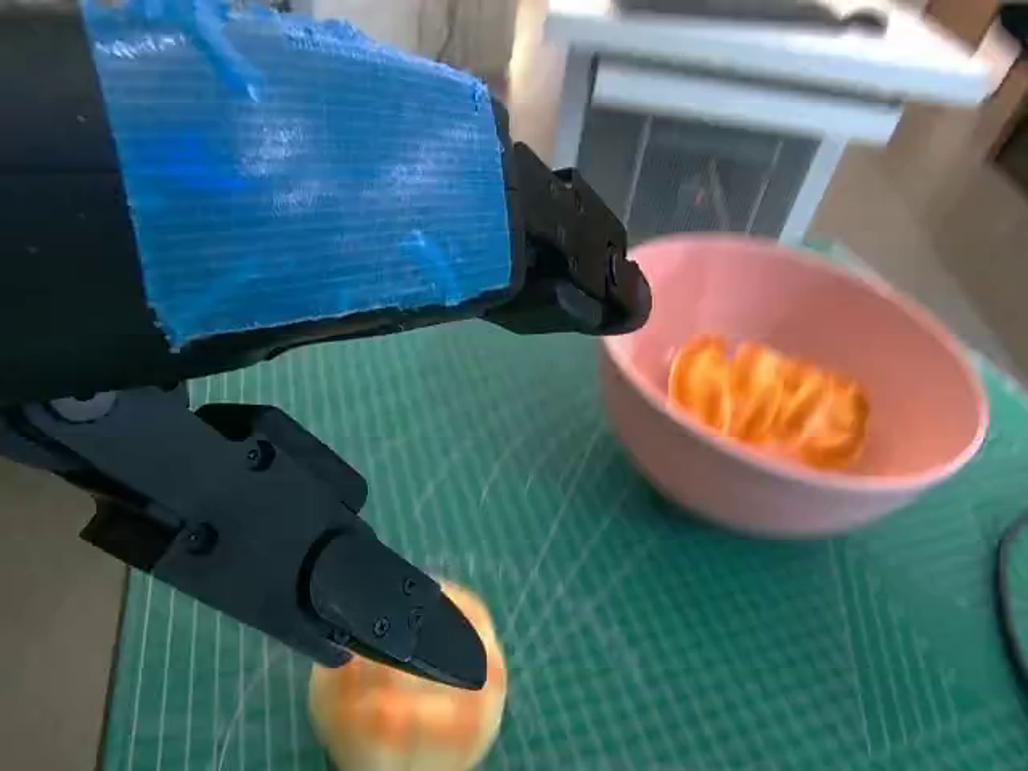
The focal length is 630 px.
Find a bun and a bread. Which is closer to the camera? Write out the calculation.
Bun: pixel (410, 699), depth: about 19.8 cm
Bread: pixel (770, 403), depth: about 34.5 cm
Compare the depths: 19.8 < 34.5
Closer: bun
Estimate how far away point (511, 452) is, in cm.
36.9
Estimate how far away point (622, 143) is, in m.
1.243
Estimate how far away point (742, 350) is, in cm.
37.3
